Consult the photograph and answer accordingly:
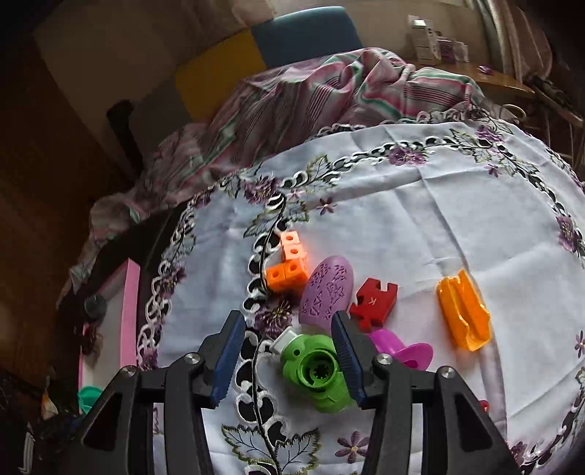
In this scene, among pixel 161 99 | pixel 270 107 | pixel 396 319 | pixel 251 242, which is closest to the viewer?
pixel 396 319

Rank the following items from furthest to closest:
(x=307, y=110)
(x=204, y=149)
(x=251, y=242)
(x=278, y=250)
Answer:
(x=204, y=149), (x=307, y=110), (x=251, y=242), (x=278, y=250)

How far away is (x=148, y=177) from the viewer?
739 mm

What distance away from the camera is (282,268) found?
22.8 centimetres

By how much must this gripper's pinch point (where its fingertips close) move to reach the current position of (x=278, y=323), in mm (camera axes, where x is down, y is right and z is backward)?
(30, -10, -84)

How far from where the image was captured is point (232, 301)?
0.249m

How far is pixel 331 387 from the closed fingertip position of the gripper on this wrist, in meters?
0.059

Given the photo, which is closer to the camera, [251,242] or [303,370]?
[303,370]

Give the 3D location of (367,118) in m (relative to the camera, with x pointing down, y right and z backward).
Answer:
(-0.265, 0.156, -0.357)

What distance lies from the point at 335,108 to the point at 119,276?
55.5cm

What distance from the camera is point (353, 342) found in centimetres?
8.6

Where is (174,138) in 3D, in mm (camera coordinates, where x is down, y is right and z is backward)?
(-465, -449, -725)

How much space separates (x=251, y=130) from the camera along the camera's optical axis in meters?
0.522

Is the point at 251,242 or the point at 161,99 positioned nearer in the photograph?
the point at 251,242

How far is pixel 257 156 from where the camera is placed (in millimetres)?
544

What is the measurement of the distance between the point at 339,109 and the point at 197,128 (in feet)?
1.900

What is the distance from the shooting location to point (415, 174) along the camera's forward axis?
25.2 cm

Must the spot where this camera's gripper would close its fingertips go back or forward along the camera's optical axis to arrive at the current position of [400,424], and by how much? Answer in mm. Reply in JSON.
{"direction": "back", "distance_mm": 87}

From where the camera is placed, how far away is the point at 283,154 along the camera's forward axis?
38.8 cm

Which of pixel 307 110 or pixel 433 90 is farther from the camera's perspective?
pixel 307 110

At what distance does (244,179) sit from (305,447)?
39.7 cm

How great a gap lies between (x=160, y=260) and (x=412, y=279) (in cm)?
38.2

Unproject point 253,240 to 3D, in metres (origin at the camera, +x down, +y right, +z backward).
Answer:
(-0.020, -0.045, -0.295)

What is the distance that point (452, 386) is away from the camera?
0.173 ft

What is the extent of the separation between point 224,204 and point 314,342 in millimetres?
291

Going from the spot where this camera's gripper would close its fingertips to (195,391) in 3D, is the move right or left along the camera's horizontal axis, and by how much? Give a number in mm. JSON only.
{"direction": "left", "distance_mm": 33}

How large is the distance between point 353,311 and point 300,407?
0.095 m
